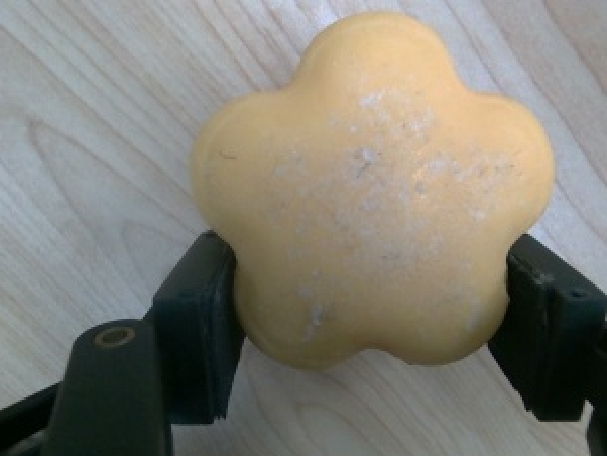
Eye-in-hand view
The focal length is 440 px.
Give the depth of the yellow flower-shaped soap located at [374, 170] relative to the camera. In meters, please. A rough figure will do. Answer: Approx. 0.07 m
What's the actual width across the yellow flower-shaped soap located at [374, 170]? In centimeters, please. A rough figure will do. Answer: Approx. 6 cm
